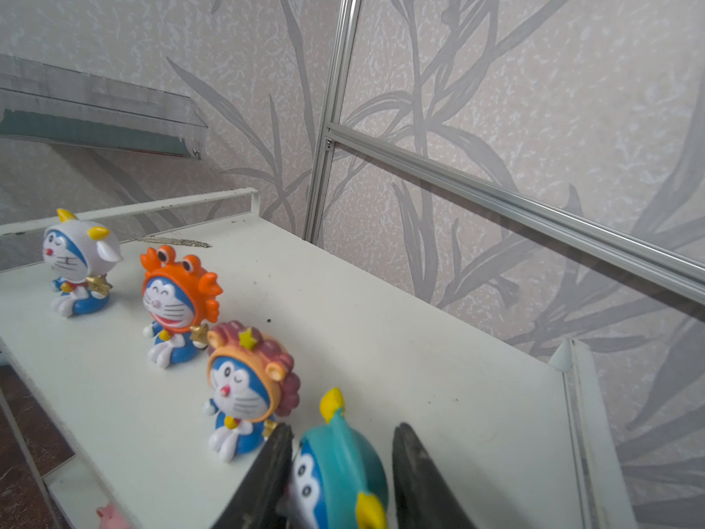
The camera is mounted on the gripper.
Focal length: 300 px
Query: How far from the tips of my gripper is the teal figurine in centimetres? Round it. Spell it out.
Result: Two centimetres
